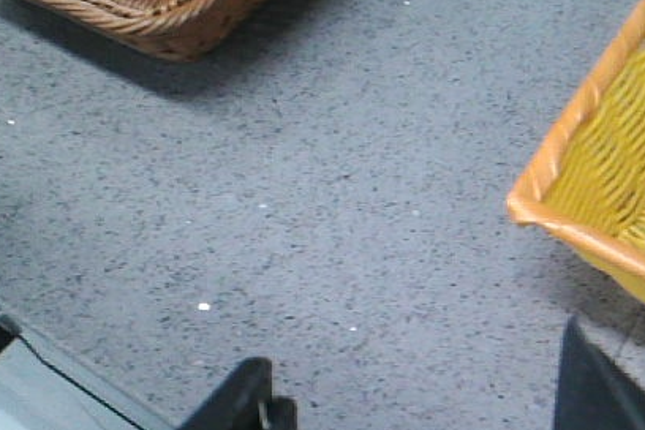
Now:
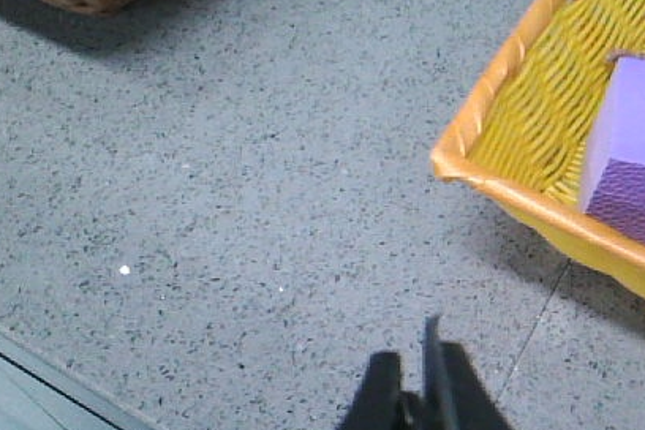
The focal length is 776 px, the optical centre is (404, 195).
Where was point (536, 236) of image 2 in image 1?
[610, 281]
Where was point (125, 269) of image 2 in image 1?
[204, 306]
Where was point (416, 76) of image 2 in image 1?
[487, 119]
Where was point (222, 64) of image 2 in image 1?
[298, 106]
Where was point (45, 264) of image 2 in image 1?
[129, 299]
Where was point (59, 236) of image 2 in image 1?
[142, 272]
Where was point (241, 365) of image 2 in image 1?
[313, 404]
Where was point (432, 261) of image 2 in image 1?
[503, 304]
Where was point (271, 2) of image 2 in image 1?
[345, 47]
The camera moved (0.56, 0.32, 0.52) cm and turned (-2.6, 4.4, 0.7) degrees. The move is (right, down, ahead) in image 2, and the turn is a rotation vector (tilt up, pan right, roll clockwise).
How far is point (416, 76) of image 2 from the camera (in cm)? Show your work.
In image 1: (487, 119)
Lens distortion: small
Corrected for the turn = (487, 119) rotated by (2.6, -4.4, -0.7) degrees = (426, 83)
Shift in x = 426 - 416 = 10 px
Pixels from centre = 426 - 404 = 22 px
Depth = (focal length * move right - pixels from centre * move ahead) / shift = (776 * 0.56 - 22 * 0.52) / 10 = (434.56 - 11.44) / 10 = 423.12 / 10 = 42.3 cm
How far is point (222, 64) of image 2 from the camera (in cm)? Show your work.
In image 1: (298, 106)
Lens distortion: small
Corrected for the turn = (298, 106) rotated by (2.6, -4.4, -0.7) degrees = (234, 70)
Shift in x = 234 - 222 = 12 px
Pixels from centre = 234 - 404 = -170 px
Depth = (focal length * move right - pixels from centre * move ahead) / shift = (776 * 0.56 - (-170) * 0.52) / 12 = (434.56 - (-88.4)) / 12 = 522.96 / 12 = 43.6 cm
